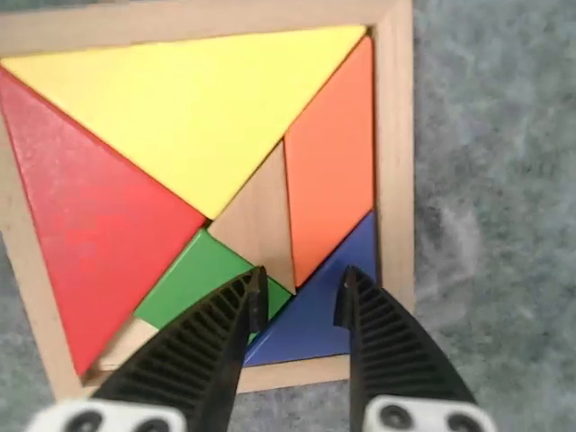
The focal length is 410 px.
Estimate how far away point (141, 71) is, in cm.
11.5
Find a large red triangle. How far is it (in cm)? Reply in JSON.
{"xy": [81, 225], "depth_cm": 12.4}
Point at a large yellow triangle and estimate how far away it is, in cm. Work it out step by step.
Position in the image: (198, 108)
Opposite edges: (182, 41), (198, 211)
Span in pixels = √((198 - 182)² + (211 - 41)²) = 171 px
True span ≈ 4.8 cm
Depth = focal length · true span / span in pixels = 410 · 4.8 / 171 = 11.5 cm
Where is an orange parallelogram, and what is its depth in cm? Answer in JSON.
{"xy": [328, 162], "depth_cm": 12.5}
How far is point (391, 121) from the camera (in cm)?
12.3
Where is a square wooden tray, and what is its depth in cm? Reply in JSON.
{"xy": [396, 135], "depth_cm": 12.4}
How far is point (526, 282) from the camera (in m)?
0.147
